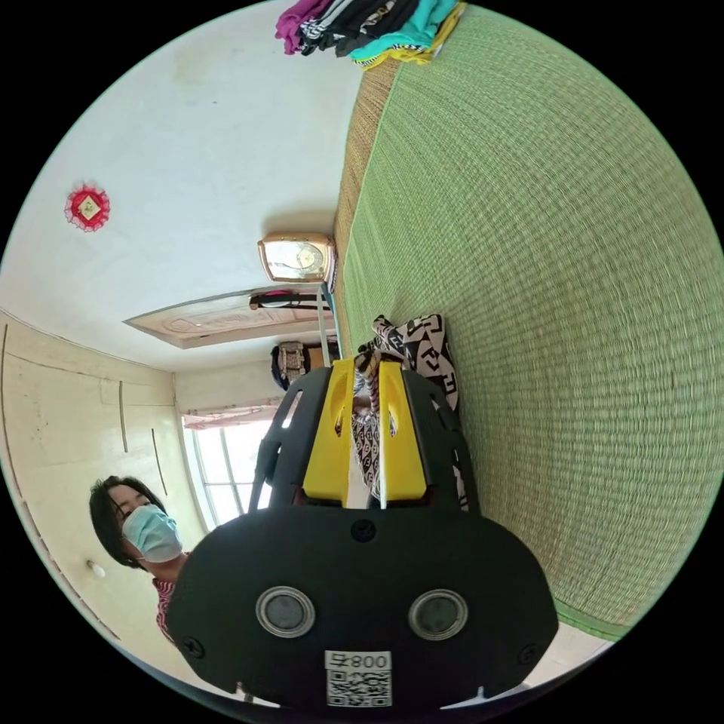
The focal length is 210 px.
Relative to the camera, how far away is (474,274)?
183 mm

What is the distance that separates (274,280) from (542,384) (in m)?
1.30

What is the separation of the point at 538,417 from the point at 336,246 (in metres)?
0.97

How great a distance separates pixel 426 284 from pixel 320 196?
2.420 feet

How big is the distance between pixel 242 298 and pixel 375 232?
1.29 m

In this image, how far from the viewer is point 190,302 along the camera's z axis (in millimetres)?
1184

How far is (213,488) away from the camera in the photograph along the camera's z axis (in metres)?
2.90

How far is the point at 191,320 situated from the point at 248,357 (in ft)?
4.53

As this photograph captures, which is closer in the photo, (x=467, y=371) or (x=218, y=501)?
(x=467, y=371)

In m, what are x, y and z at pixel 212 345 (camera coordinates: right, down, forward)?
(-1.693, -0.301, 2.076)

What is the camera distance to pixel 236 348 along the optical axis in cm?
236.0

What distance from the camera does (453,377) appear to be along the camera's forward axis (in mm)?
229

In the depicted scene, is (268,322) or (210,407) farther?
(210,407)

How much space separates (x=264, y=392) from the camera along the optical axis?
3023mm

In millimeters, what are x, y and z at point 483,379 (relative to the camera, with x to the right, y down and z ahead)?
(127, 9, 193)

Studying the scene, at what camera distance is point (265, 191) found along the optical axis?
1.873ft

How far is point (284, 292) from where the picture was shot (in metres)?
1.36

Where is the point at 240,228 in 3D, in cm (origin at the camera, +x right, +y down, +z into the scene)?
(-52.7, -63.2, 72.6)

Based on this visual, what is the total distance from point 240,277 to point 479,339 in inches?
53.51

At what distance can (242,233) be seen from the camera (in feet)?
2.48

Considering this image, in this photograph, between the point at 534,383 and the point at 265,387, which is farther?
the point at 265,387

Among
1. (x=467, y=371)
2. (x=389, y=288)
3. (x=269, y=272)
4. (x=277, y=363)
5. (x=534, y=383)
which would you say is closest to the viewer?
(x=534, y=383)

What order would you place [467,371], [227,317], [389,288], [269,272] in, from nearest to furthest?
[467,371] < [389,288] < [269,272] < [227,317]
